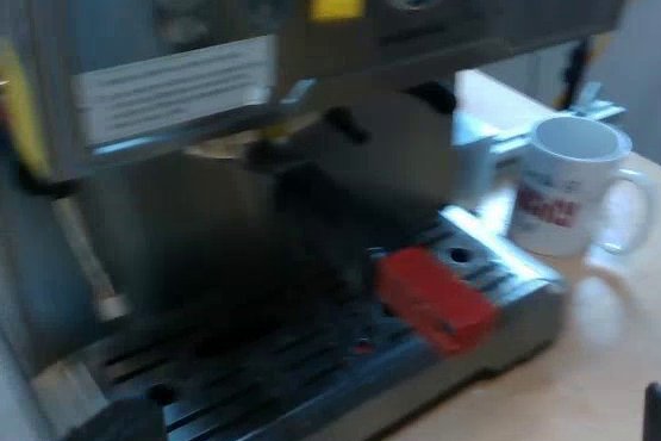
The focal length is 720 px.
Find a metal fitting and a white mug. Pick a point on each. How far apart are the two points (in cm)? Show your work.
Metal fitting: at (597, 105), depth ≈ 80.3 cm
White mug: at (577, 185), depth ≈ 57.4 cm
Offset in the image plane ≈ 14.4 cm
Depth offset = 80.3 − 57.4 = 22.9 cm
Distance = √(offset in the image plane² + depth offset²) = √(14.4² + 22.9²) = 27.1 cm
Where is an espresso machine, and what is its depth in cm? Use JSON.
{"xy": [239, 87], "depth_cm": 26.5}
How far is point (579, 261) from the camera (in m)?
0.618
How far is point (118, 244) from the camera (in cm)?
39.4
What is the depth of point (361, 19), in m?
0.285
